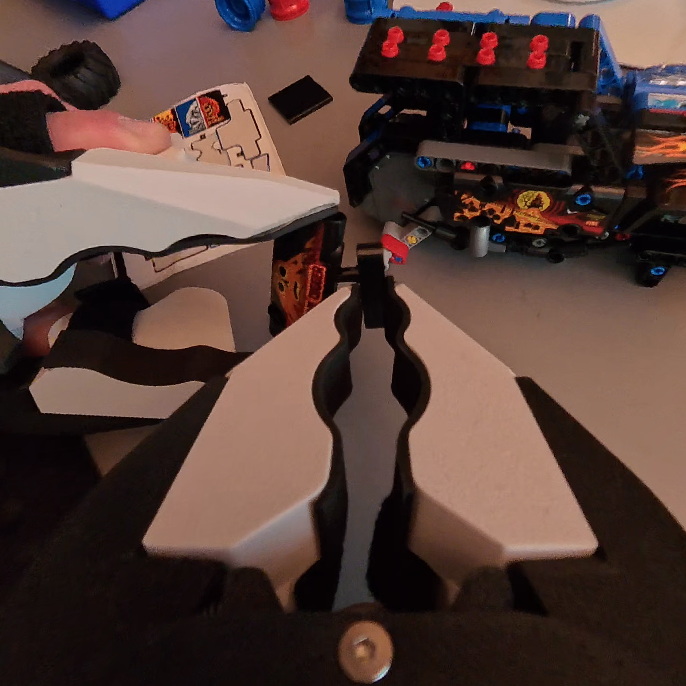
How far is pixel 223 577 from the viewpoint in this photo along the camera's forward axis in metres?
0.063

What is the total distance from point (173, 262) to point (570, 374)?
0.206 metres

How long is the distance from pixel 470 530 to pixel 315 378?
0.042m

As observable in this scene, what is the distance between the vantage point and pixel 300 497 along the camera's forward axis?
0.232 feet

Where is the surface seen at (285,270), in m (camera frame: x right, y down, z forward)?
(-0.018, -0.024, 0.150)

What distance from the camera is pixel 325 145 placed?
0.274m

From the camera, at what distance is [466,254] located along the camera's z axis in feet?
0.712

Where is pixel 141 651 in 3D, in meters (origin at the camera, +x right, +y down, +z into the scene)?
(-0.021, 0.033, 0.051)

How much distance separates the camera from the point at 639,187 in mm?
146

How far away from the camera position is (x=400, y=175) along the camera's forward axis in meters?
0.192

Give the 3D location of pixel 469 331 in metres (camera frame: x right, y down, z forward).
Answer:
(0.056, -0.005, 0.199)

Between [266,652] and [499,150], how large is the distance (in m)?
0.163

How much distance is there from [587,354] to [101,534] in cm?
17.7

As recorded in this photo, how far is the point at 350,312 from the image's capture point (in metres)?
0.120

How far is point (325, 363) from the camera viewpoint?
0.098 m

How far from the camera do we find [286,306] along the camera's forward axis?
0.154m
